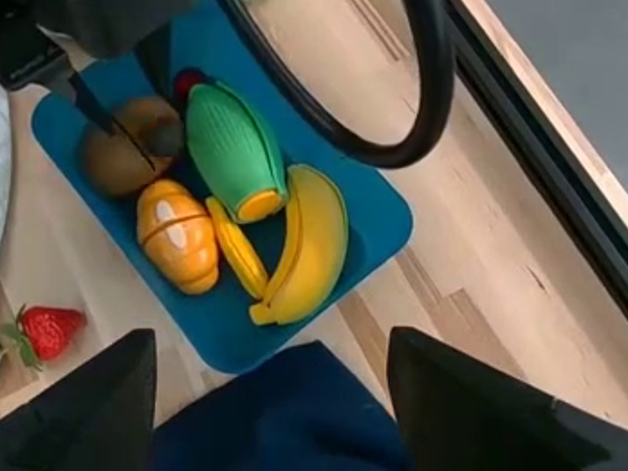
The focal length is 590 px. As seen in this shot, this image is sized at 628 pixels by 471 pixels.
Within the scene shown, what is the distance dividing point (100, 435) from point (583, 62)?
4.879ft

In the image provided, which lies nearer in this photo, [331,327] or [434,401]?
[434,401]

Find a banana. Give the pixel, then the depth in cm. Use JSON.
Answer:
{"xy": [304, 251], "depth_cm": 32.6}

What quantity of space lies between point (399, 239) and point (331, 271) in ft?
0.146

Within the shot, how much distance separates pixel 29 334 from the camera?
30.6cm

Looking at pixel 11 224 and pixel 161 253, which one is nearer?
pixel 161 253

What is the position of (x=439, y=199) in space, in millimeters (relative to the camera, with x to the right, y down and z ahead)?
(75, -22, 375)

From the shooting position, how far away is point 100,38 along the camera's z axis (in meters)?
0.186

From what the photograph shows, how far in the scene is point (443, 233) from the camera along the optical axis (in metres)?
0.369

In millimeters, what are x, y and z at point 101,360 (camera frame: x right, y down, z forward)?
(-32, 19, 86)

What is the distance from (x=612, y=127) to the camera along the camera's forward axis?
1.334 m

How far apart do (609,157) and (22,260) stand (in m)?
1.254

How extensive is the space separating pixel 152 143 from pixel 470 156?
19.5 centimetres

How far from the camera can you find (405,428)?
3.93 inches

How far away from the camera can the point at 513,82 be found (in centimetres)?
38.0

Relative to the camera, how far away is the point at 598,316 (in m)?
0.362

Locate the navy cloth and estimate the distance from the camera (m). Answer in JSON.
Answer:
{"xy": [267, 450], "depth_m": 0.296}

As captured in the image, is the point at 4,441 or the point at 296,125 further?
the point at 296,125

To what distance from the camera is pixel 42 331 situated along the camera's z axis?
0.309 m
